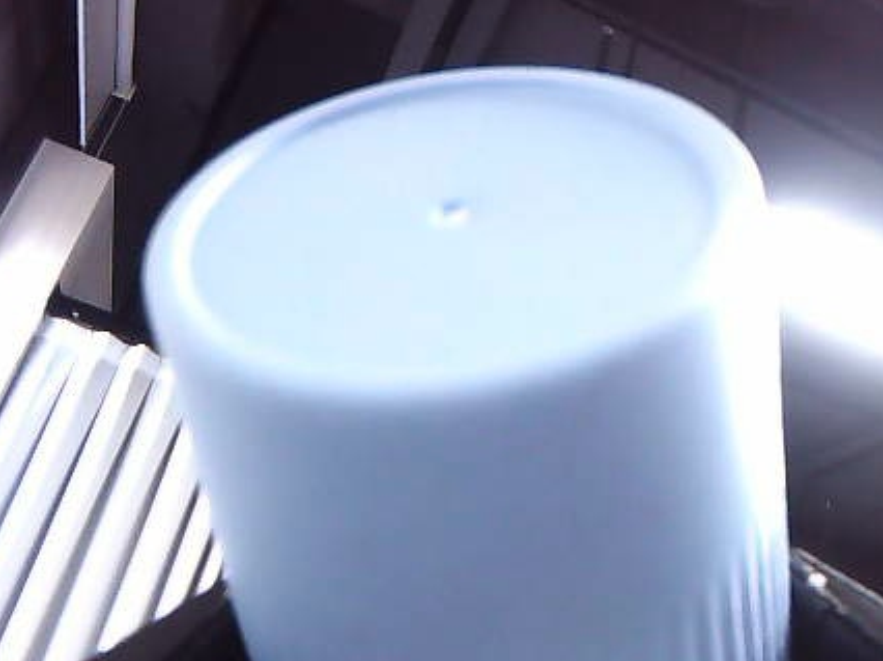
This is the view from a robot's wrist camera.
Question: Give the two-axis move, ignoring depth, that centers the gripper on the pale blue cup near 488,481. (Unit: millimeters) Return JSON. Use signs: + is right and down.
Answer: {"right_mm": -3, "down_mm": -38}

